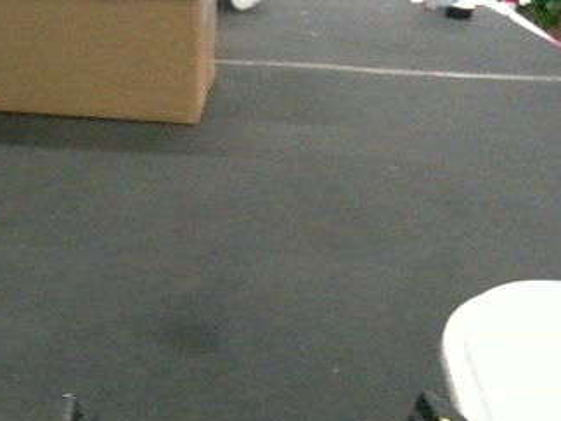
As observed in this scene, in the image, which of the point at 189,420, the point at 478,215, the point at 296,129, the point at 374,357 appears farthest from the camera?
the point at 296,129

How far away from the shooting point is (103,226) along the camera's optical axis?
2.448ft

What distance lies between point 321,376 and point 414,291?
0.550 ft

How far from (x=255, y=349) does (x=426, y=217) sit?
333 millimetres

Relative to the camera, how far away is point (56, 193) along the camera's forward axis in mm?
809

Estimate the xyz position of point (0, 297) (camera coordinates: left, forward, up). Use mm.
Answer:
(254, 608, -78)

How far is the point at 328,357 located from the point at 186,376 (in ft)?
0.387

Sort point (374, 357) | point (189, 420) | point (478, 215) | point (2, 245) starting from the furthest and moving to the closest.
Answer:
point (478, 215) → point (2, 245) → point (374, 357) → point (189, 420)

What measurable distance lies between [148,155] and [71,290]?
33.5cm

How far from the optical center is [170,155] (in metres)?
0.934

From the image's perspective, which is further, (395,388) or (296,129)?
(296,129)

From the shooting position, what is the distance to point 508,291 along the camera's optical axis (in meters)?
0.360

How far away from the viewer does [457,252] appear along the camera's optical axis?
0.762 metres

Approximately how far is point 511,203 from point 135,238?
45.6cm

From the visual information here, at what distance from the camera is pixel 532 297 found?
1.174 feet

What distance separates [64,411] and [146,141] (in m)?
0.907

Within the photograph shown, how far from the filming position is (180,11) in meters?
0.961

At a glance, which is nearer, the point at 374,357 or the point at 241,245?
the point at 374,357

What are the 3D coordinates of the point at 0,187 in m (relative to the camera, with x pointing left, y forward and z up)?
(0.333, 0.807, 0.028)

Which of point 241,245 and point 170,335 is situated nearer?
point 170,335

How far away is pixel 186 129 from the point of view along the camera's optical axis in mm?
1025

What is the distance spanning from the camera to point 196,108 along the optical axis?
103.1 cm

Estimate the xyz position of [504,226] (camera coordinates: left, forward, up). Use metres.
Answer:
(-0.249, 0.831, -0.019)
